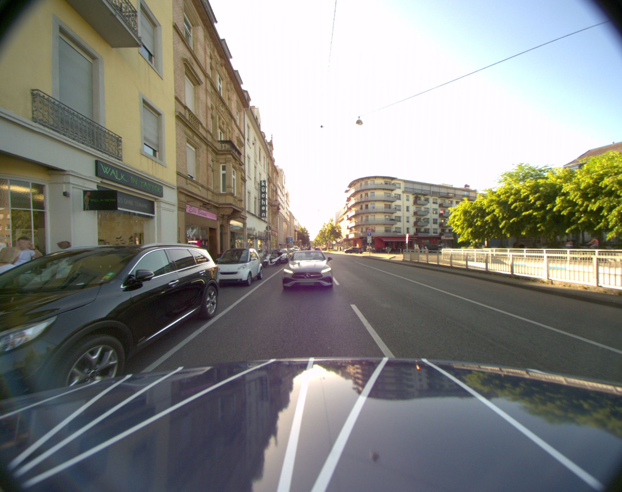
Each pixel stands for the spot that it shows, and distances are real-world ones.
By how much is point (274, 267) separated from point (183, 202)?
8775 millimetres

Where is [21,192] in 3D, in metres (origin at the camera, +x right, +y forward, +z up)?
(-8.72, 6.56, 1.68)

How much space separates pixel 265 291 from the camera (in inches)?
330

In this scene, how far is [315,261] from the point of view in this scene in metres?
10.1

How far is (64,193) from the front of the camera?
6.08m

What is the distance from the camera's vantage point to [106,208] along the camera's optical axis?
6.43 m

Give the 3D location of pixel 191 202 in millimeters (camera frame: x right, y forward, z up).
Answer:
(-6535, 11801, 2451)

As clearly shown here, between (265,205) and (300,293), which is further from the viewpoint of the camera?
(265,205)

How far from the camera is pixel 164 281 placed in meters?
3.55

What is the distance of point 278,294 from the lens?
769 centimetres

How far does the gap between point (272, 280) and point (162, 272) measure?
7.58m

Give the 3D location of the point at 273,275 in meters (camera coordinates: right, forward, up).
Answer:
(-2.33, 13.24, -1.62)

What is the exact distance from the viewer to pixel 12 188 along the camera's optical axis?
20.2 ft

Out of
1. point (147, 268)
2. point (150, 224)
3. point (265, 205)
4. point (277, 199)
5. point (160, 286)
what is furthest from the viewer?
point (277, 199)

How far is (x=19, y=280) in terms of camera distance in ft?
9.21

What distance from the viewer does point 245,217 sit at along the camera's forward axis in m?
21.5

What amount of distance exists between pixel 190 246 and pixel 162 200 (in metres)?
3.46

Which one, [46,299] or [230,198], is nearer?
[46,299]

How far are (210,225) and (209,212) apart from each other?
819 mm

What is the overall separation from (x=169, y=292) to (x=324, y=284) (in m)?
5.02

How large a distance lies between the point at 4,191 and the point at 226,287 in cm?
699

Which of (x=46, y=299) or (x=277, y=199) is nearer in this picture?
(x=46, y=299)

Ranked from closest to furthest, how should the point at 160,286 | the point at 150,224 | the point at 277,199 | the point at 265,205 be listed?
the point at 160,286 < the point at 150,224 < the point at 265,205 < the point at 277,199
